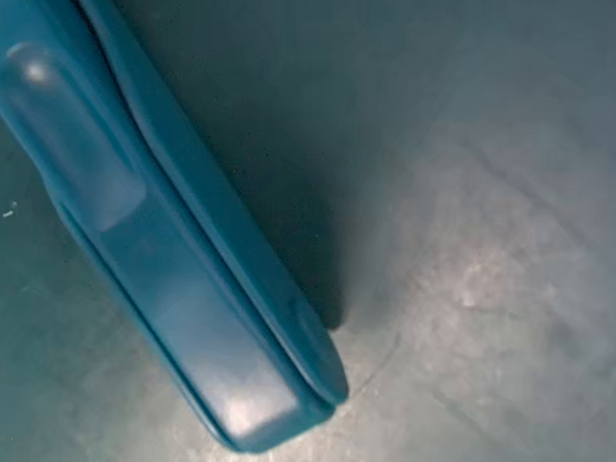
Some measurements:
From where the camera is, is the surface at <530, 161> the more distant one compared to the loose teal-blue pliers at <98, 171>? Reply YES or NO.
YES

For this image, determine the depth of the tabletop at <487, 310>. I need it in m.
I'd say 0.134 metres.

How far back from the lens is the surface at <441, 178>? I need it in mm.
Approximately 128 millimetres.

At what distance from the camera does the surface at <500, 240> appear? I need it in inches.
5.1 inches or so.

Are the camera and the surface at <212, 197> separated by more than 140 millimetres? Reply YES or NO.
NO

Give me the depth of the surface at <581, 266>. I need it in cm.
Estimated at 13.2 centimetres.

